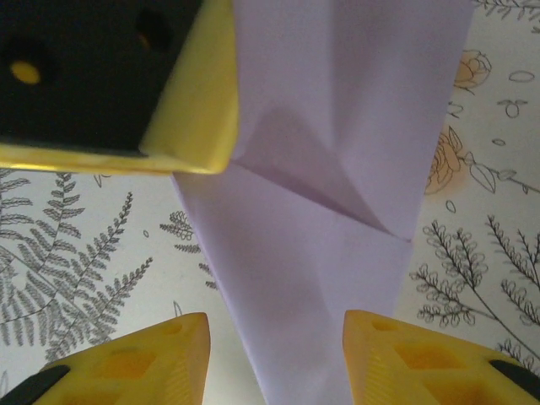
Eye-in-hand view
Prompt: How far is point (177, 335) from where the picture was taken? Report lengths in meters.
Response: ~0.076 m.

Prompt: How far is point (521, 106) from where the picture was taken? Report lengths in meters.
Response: ~0.120 m.

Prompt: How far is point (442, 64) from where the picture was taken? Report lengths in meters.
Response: ~0.126 m.

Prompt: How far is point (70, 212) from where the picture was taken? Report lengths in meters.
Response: ~0.136 m.

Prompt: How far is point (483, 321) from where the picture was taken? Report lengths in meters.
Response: ~0.109 m.

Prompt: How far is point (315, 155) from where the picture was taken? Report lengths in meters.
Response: ~0.119 m.

